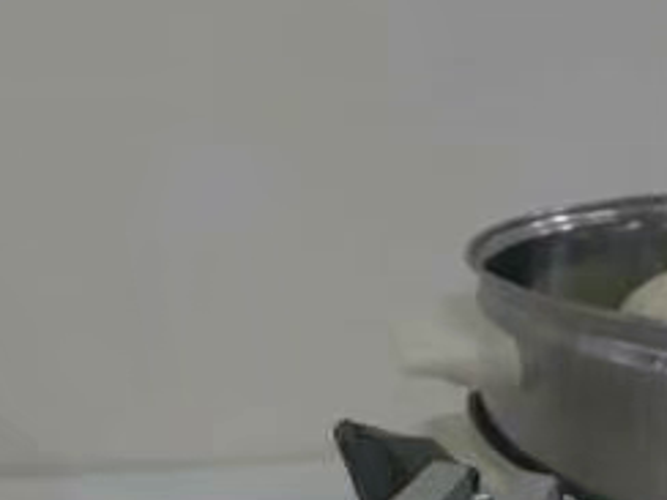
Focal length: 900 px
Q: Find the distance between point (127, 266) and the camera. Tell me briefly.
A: 68.6 cm from the camera.
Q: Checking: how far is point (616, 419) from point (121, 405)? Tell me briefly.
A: Close to 46.3 cm.
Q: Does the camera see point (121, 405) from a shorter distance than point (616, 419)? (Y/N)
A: N.
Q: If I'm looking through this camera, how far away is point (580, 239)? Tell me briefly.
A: About 49.8 cm.
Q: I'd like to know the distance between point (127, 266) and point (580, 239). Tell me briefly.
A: About 34.0 cm.
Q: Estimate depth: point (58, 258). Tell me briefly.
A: Looks like 67.8 cm.
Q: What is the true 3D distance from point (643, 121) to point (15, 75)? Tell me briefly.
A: Straight line: 46.5 cm.
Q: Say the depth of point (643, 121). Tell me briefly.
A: It's about 71.5 cm away.
